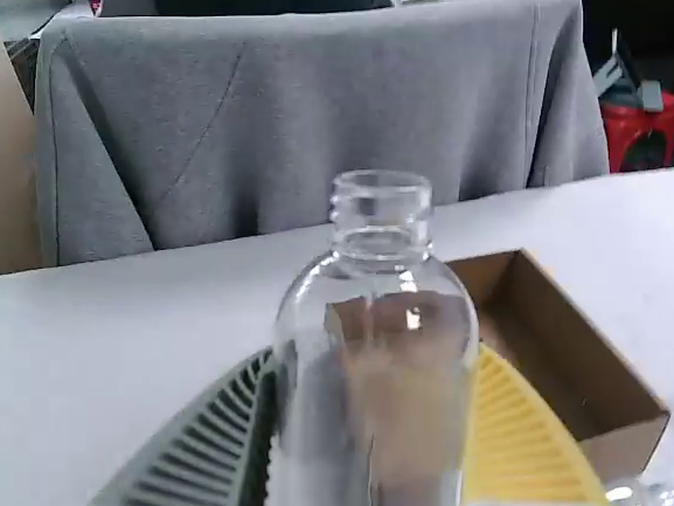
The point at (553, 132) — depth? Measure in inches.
22.9
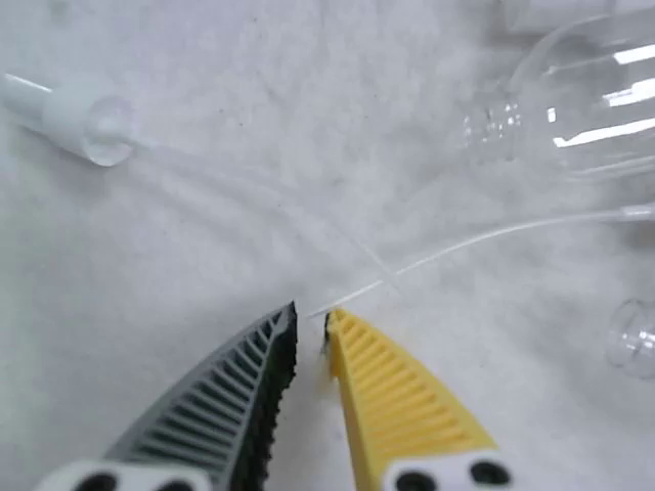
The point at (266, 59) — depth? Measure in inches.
6.4
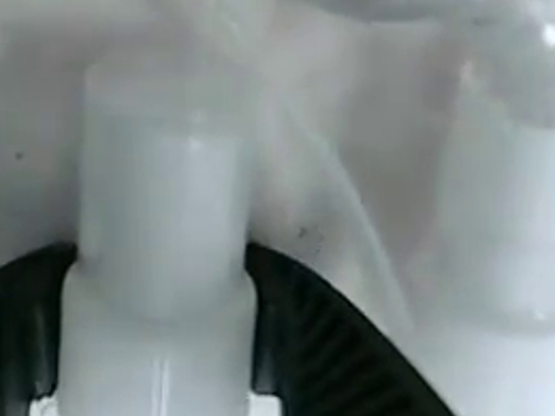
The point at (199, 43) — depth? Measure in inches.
4.7
